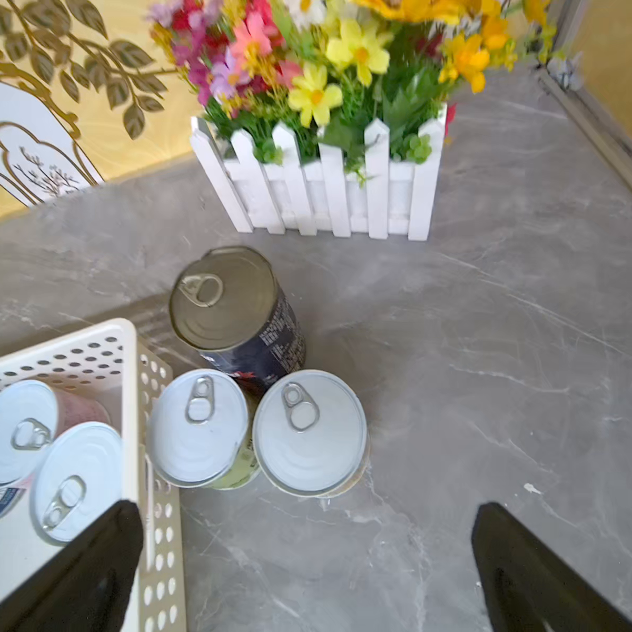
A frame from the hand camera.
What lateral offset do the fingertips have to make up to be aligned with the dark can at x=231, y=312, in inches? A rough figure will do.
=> 2 in to the left, approximately.
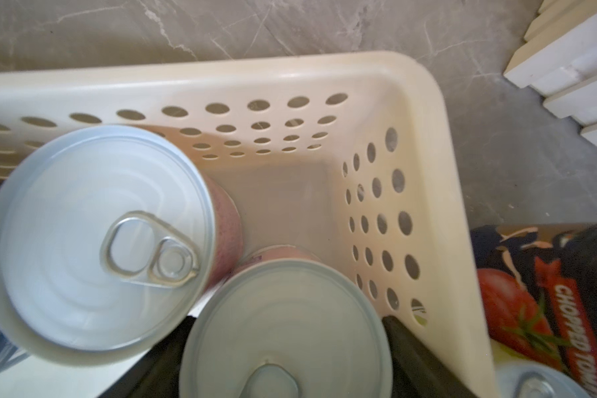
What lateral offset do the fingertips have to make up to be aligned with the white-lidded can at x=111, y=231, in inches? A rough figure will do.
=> 2 in to the left, approximately.
